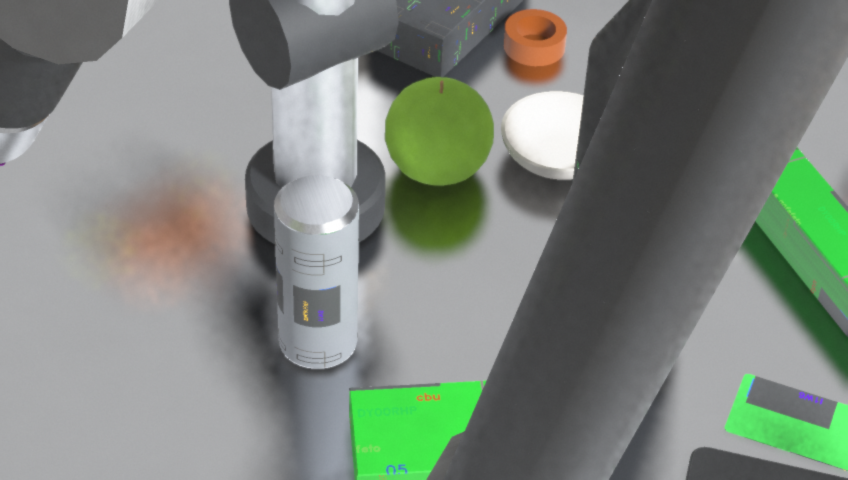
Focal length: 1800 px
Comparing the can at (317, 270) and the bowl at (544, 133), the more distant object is the bowl.
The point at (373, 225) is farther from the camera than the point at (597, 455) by 0.49 metres.
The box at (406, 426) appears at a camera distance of 1.13 metres.
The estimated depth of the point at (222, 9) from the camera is 1.47 metres.
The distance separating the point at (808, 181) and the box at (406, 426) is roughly 0.36 metres.
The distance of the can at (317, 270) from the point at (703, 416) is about 0.27 metres.
